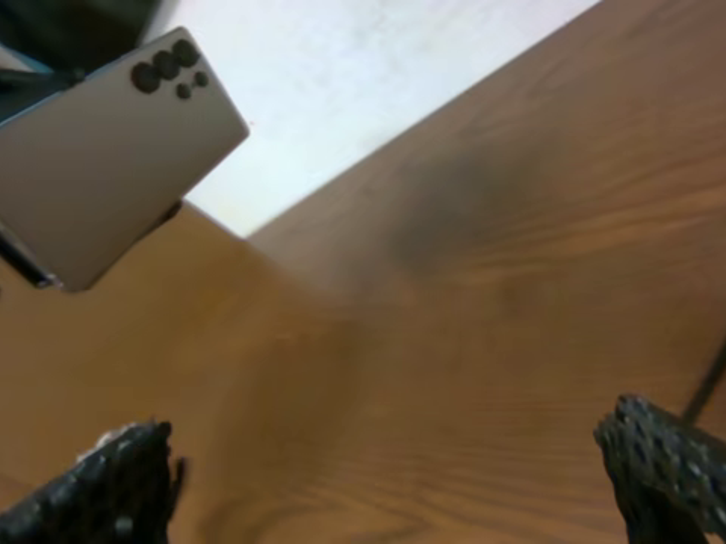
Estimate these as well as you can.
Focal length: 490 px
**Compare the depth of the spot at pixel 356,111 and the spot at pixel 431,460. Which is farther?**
the spot at pixel 356,111

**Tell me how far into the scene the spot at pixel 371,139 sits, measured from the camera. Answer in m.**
0.774m

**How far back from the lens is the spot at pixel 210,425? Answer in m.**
0.587m

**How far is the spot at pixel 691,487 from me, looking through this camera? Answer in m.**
0.067m

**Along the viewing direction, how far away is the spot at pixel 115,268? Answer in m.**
0.948m

